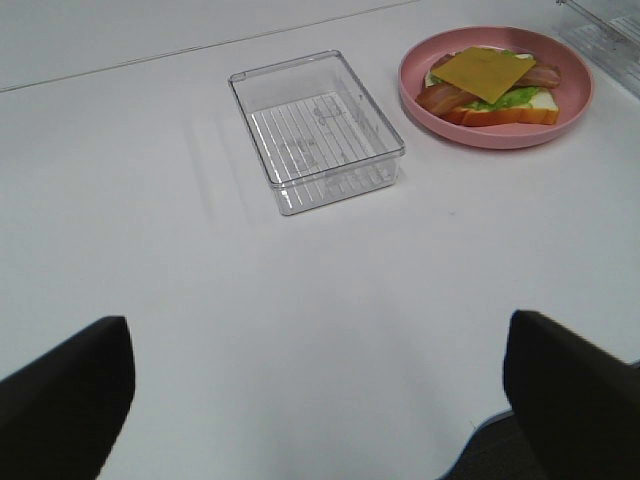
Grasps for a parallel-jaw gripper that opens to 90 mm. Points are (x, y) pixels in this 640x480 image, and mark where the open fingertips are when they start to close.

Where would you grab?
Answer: [[243, 153], [263, 145]]

